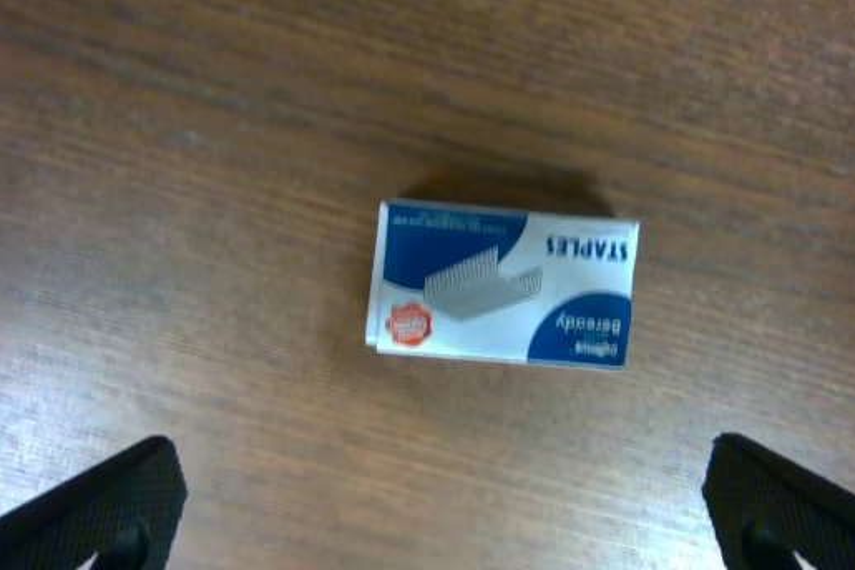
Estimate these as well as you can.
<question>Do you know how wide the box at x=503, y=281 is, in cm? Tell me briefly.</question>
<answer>A grasp on the box at x=503, y=281 requires a jaw opening of about 3.0 centimeters.</answer>
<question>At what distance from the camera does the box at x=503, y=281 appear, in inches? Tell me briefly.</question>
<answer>Relative to the camera, the box at x=503, y=281 sits at a depth of 4.2 inches.</answer>
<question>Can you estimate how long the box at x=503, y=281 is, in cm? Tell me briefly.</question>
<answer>Physically, the box at x=503, y=281 is about 5.2 centimeters in length.</answer>
